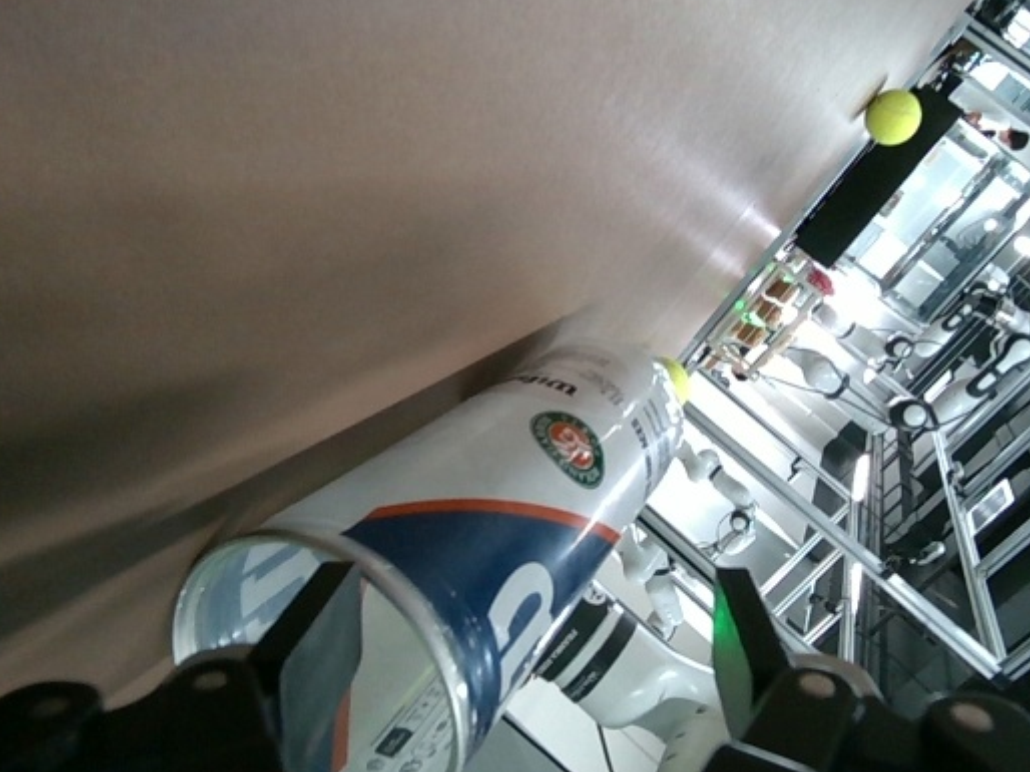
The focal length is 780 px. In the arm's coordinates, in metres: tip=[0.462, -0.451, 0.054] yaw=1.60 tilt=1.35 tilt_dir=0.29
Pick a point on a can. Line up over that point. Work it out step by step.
Can: pixel (483, 522)
Spot straight below the gripper: (472, 565)
Gap right in the image ≈ 0.008 m
Gap up in the image ≈ -0.009 m, after correcting for the viewing angle (in raw pixels, the point is above the landing spot)
Image right, in the arm's axes = (cos(yaw), sin(yaw)) = (cos(1.60), sin(1.60)) = (-0.029, 1.000)
Image up, in the arm's axes = (-sin(yaw), cos(yaw)) = (-1.000, -0.029)
Move = gap right · image right + gap up · image up = 0.008 · (-0.029, 1.000) + (-0.009) · (-1.000, -0.029) = (0.009, 0.008) m
Target = tip + move = (0.462, -0.451) + (0.009, 0.008) = (0.471, -0.443) m
Distance to move = √(0.009² + 0.008²) = 0.012 m
Lined up before moving (within 0.02 m)? 0.012 < 0.02, so yes
